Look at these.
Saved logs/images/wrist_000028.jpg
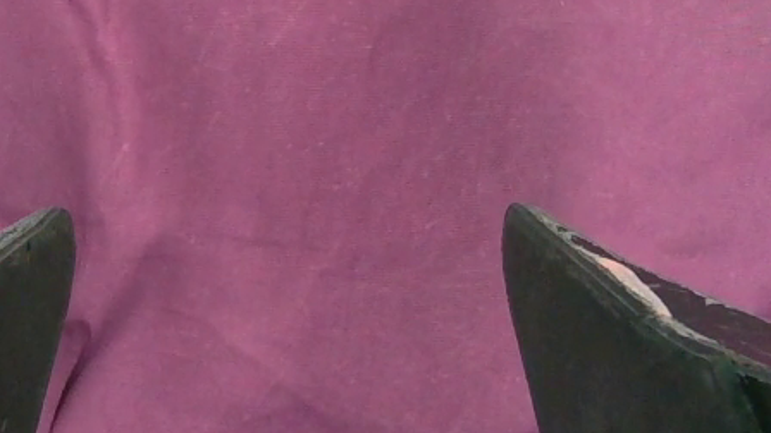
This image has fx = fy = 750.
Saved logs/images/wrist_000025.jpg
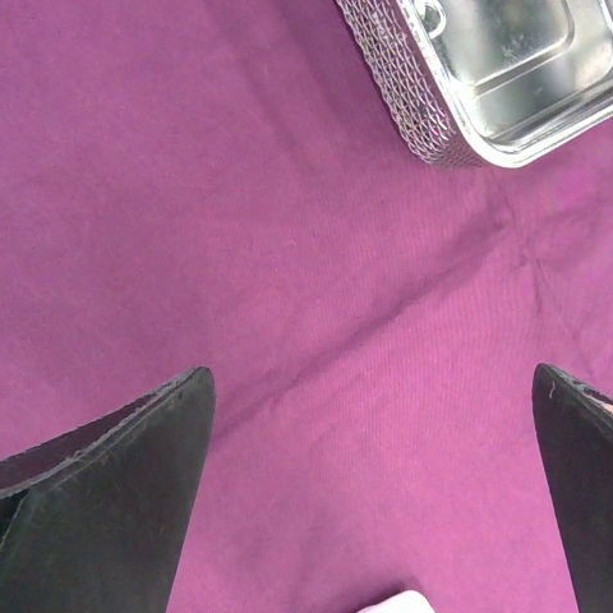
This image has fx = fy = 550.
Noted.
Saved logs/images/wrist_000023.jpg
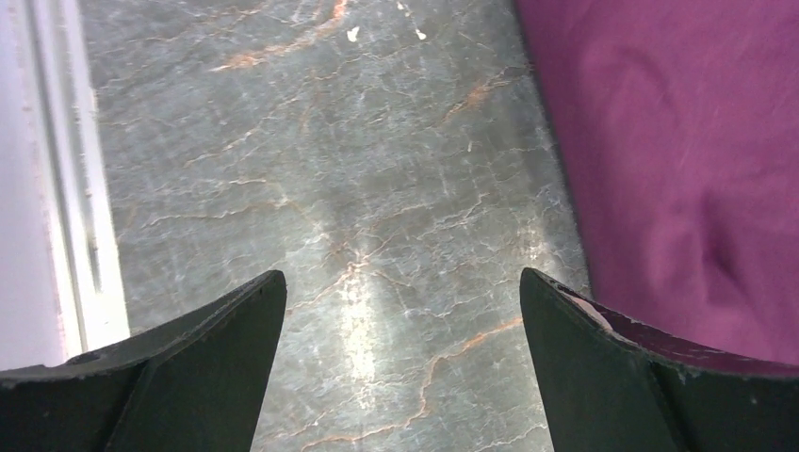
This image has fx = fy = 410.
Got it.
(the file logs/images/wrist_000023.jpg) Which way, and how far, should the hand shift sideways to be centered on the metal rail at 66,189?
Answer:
left by 26.4 cm
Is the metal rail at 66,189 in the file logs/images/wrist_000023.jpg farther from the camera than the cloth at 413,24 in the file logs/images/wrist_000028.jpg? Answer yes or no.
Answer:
yes
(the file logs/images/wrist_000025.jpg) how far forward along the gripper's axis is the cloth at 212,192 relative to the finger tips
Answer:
around 12.8 cm
